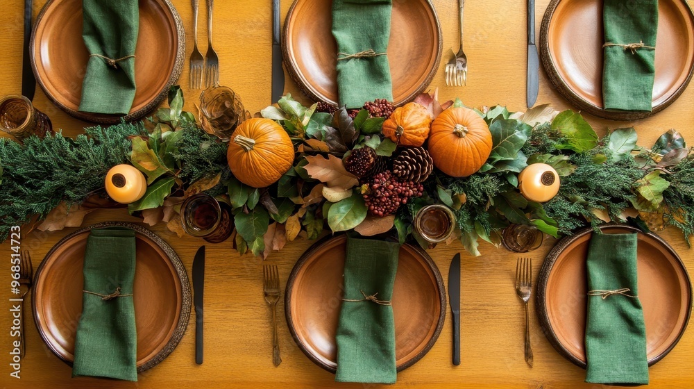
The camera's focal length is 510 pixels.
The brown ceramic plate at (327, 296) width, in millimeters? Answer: 295
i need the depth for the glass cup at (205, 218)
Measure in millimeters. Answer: 854
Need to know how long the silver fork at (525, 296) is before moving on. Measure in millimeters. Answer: 197
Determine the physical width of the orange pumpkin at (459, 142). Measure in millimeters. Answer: 105
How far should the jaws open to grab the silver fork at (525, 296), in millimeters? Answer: 21
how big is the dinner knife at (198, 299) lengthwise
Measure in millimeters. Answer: 214
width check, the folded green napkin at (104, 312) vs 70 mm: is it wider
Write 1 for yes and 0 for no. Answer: 1
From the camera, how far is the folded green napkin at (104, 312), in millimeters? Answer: 923
